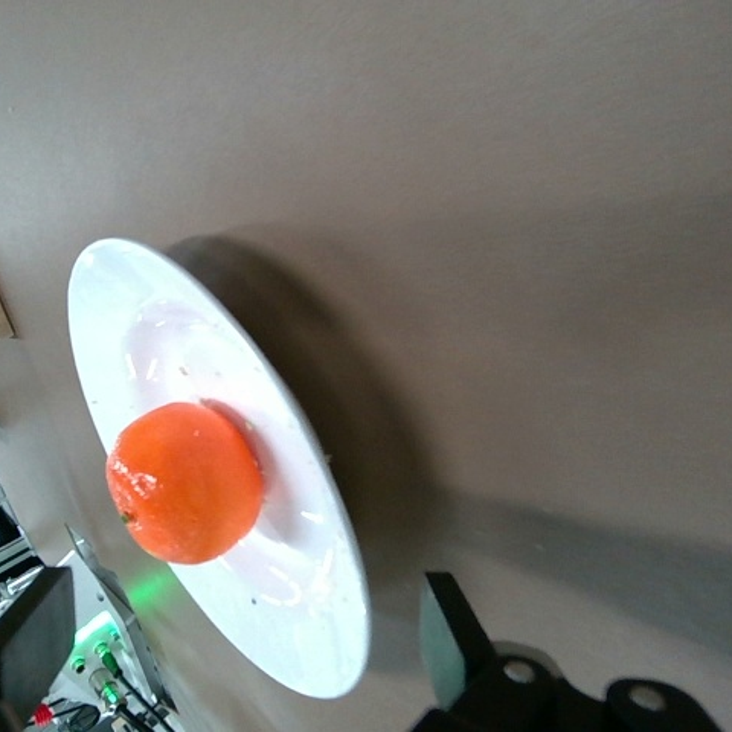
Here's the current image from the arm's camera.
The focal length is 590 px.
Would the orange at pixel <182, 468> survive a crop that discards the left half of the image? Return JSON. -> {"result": "no"}
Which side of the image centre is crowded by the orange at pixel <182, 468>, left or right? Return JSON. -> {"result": "left"}
